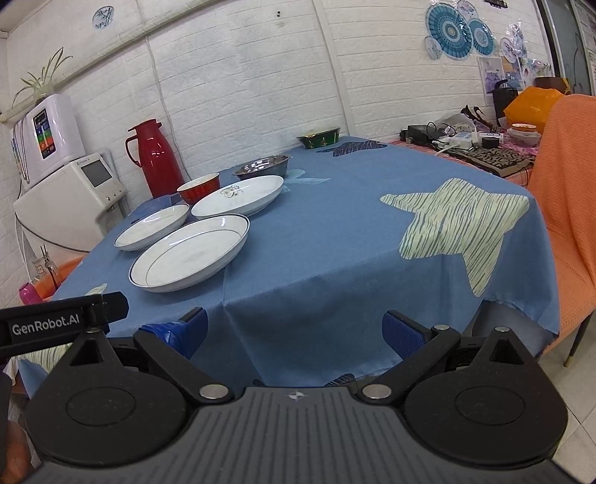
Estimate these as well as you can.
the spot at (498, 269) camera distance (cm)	30.3
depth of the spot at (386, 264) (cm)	27.0
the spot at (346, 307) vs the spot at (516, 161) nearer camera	spot at (346, 307)
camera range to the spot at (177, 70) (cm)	84.4
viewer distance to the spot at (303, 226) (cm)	37.6
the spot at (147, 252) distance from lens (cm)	37.3
